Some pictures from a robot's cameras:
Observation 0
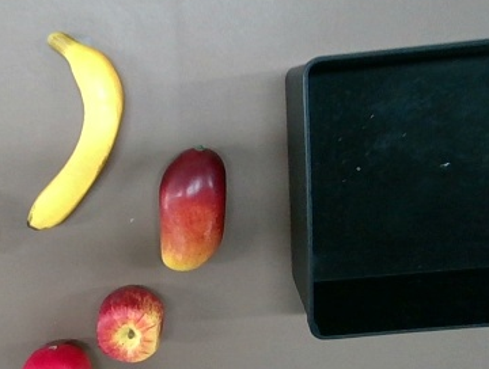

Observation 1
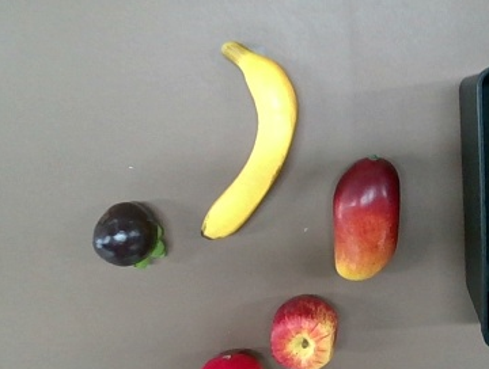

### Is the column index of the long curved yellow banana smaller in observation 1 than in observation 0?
No

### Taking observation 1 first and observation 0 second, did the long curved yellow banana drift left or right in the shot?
Left

